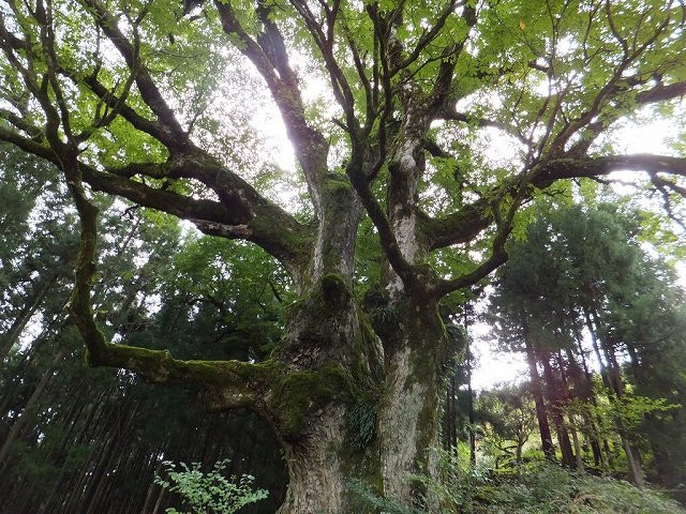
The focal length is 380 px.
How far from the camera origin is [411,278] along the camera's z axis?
390 centimetres

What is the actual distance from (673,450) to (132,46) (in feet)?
47.0

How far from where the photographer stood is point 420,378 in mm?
3670

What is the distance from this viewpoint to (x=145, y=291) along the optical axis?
52.4 ft

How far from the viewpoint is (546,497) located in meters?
3.43

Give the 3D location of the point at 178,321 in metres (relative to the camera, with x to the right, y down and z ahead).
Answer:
(-5.31, 2.09, 12.32)

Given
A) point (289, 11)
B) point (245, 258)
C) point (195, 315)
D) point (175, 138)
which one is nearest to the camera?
point (289, 11)

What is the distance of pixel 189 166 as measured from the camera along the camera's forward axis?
5.26 m

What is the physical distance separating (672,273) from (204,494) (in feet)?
48.1

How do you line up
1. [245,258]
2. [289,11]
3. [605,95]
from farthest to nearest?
1. [245,258]
2. [289,11]
3. [605,95]

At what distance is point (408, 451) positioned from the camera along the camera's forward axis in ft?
10.8

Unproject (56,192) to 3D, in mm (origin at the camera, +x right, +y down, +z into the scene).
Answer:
(-11335, -2564, 15078)

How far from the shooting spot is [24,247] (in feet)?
47.0

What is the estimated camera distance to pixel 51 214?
1507 centimetres

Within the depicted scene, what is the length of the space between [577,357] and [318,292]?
1157 cm

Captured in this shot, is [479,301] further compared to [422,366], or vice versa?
[479,301]

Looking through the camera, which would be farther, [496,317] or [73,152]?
[496,317]

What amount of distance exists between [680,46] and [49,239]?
1828cm

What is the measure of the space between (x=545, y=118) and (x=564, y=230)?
890 centimetres

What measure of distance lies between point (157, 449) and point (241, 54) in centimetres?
1155

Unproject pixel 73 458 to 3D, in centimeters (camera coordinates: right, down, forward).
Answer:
(-834, 625, 1180)

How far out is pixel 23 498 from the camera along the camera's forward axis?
13.9 metres

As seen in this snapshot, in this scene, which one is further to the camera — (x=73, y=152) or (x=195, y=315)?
(x=195, y=315)
